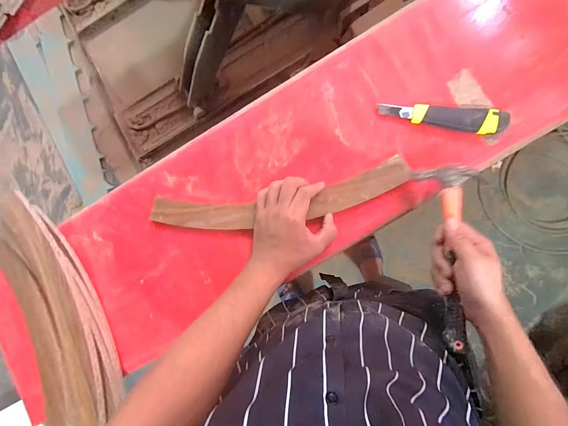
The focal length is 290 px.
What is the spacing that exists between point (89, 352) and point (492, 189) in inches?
60.62

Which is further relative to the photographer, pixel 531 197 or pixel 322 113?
pixel 531 197

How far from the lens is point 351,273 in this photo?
4.560ft

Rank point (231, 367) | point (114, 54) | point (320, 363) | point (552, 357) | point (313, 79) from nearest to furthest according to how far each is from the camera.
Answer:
point (320, 363) < point (231, 367) < point (313, 79) < point (552, 357) < point (114, 54)

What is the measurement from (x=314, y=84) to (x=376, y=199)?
0.750 ft

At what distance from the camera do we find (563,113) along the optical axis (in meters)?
0.465

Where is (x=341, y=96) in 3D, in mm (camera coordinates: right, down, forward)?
(99, -202, 503)

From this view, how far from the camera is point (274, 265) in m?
0.435

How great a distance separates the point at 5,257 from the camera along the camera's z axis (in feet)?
1.789

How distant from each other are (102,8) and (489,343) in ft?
7.510

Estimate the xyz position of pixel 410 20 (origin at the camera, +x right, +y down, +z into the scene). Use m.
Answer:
(0.215, -0.326, 0.493)

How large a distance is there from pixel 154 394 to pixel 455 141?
52.7cm

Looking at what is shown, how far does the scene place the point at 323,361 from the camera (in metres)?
0.307

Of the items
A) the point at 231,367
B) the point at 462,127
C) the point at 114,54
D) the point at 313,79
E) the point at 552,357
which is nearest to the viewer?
the point at 231,367

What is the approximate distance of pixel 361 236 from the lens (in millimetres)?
488

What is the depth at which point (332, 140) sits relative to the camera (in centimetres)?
49.8

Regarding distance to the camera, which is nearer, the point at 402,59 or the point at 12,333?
the point at 402,59

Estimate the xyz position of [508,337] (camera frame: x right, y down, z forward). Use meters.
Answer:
(0.270, 0.150, 0.356)

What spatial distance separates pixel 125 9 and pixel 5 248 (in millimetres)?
1706

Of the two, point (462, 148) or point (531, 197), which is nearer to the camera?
point (462, 148)

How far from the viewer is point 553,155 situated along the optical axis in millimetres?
1276

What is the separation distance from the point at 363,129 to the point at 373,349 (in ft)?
1.108

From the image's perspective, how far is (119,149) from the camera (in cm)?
165.3
